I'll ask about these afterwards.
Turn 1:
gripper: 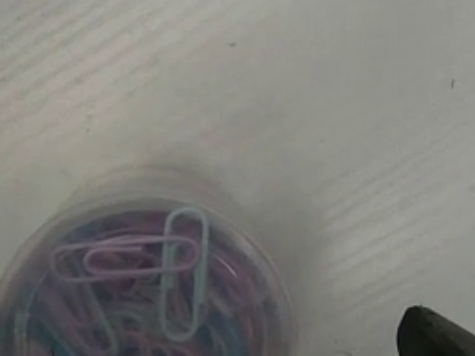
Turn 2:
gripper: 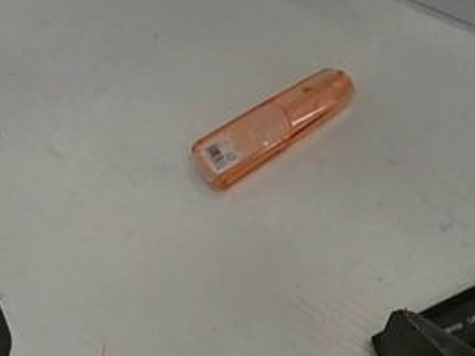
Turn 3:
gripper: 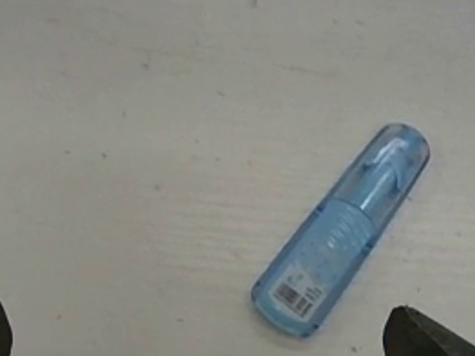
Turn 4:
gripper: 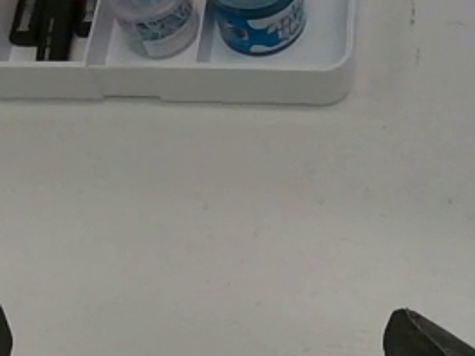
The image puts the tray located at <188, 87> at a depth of 501 millimeters.
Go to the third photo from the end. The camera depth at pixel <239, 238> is 341 millimeters.
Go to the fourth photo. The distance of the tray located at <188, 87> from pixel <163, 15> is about 51 millimeters.
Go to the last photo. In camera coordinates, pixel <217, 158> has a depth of 494 millimeters.
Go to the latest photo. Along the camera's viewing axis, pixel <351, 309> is 432 millimeters out.
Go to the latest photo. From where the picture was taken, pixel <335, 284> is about 441 millimeters away.
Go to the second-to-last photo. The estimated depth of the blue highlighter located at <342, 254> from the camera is 243 millimeters.
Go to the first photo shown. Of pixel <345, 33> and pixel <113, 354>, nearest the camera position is pixel <113, 354>.
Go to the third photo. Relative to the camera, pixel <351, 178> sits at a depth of 252 millimeters.
